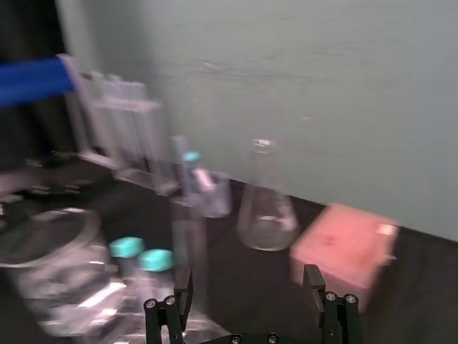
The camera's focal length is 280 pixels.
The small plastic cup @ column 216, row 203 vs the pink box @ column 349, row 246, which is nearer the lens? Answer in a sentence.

It looks like the pink box is nearer.

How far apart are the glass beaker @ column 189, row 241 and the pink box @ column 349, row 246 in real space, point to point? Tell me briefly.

Roughly 8.5 in.

